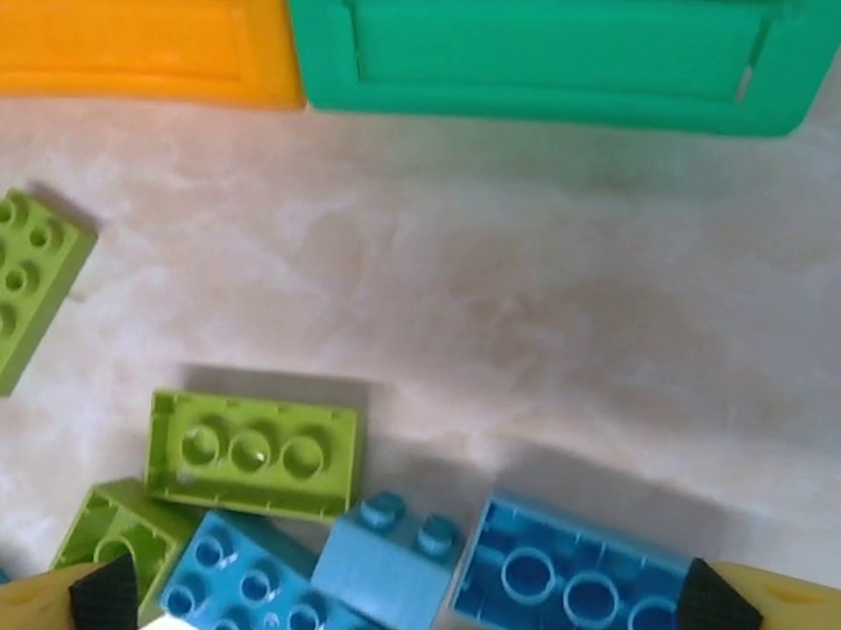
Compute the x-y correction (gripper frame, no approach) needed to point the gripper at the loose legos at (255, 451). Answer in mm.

The gripper should go 43 millimetres left and 38 millimetres down.

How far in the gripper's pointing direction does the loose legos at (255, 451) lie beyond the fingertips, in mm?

That'd be 91 millimetres.

